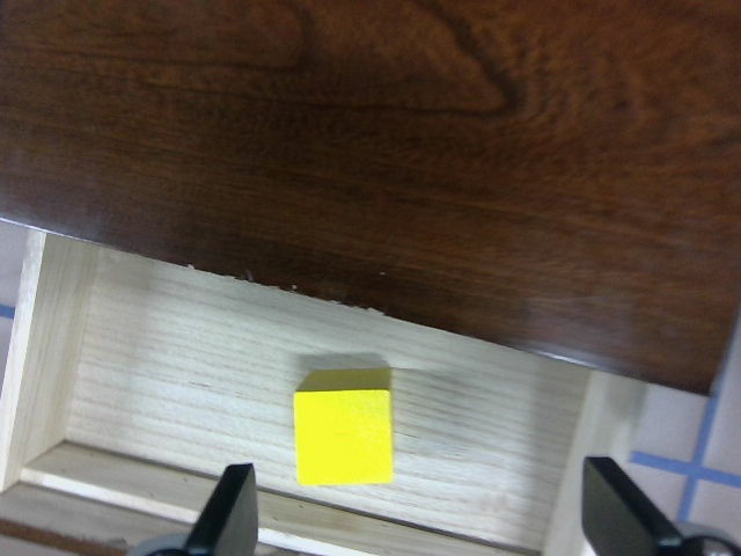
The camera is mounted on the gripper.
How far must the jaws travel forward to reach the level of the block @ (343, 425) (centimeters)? 10.9 cm.
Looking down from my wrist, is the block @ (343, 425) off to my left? Yep.
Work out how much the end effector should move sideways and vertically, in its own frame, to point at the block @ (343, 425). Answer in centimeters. Left by 2.9 cm, then down by 2.9 cm.
